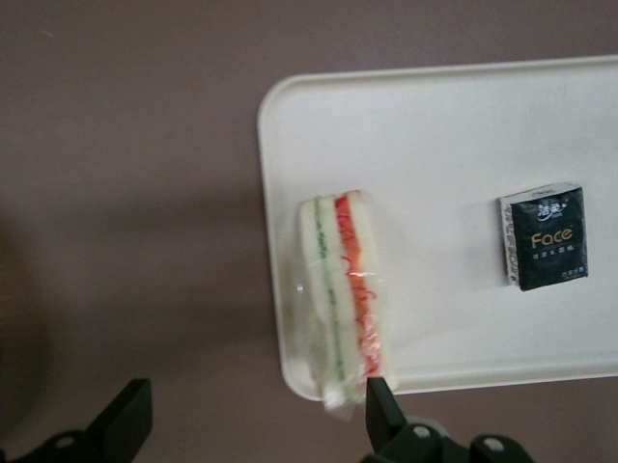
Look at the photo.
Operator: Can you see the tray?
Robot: yep
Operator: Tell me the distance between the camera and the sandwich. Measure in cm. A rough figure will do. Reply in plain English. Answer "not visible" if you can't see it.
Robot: Its depth is about 25 centimeters.
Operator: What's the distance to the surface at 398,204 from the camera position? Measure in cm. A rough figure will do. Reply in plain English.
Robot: Its depth is about 30 centimeters.
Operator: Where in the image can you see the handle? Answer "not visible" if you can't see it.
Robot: not visible
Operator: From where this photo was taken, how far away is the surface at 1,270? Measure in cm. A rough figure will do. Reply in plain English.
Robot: Roughly 30 centimeters.
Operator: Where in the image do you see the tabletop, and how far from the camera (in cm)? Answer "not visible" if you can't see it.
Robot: 126,145, 28 centimeters
